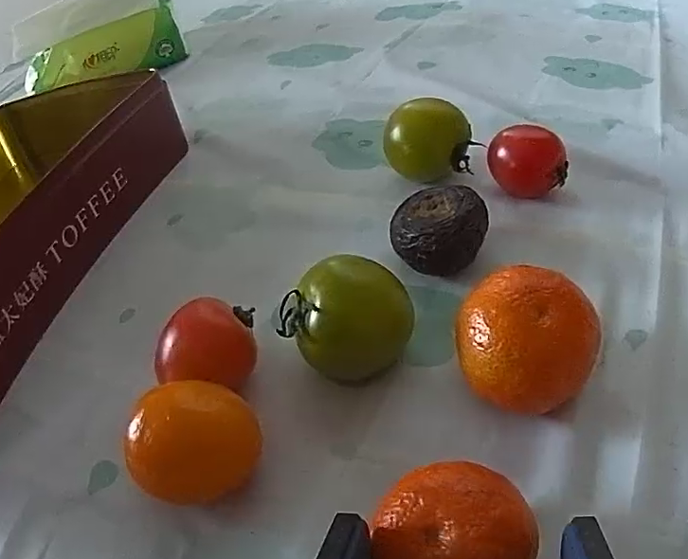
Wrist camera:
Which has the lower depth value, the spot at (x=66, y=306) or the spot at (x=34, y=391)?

The spot at (x=34, y=391)

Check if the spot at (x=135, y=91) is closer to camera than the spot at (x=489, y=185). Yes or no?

No

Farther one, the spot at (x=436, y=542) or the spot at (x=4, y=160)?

The spot at (x=4, y=160)

